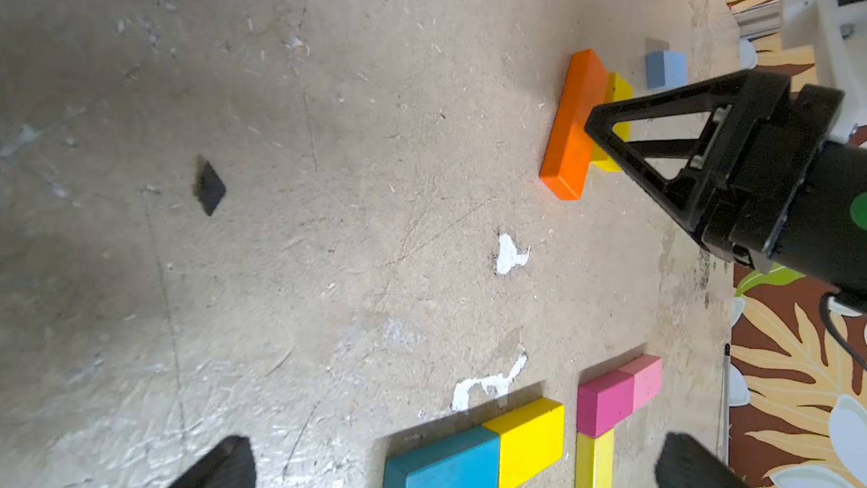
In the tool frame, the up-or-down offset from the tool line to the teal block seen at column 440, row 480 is 0.086 metres down.
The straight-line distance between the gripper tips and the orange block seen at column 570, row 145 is 0.196 metres.
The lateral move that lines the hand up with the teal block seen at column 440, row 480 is 0.010 metres to the left.
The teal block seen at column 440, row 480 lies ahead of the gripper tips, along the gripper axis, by 0.052 metres.
